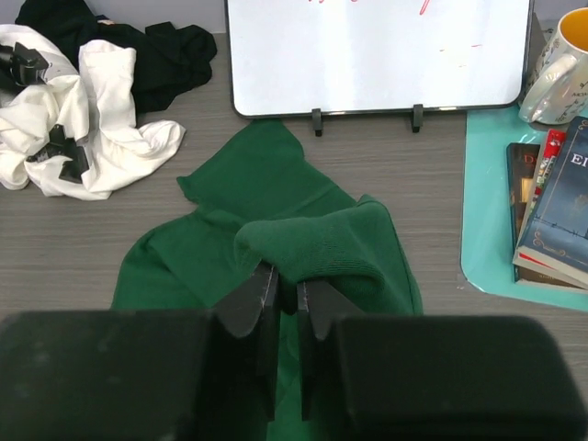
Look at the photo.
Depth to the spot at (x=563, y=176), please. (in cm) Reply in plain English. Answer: The range from the camera to the spot at (x=563, y=176) is 41.9cm.
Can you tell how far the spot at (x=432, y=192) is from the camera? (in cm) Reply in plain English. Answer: The camera is separated from the spot at (x=432, y=192) by 48.4cm.
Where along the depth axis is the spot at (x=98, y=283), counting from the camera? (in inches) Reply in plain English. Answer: The camera is separated from the spot at (x=98, y=283) by 18.9in.
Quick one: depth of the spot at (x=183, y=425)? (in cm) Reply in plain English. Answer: From the viewpoint of this photo, the spot at (x=183, y=425) is 3.4cm away.
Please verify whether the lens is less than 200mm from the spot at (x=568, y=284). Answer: No.
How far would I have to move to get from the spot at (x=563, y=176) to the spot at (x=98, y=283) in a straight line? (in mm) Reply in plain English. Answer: The spot at (x=563, y=176) and the spot at (x=98, y=283) sit about 600mm from each other.
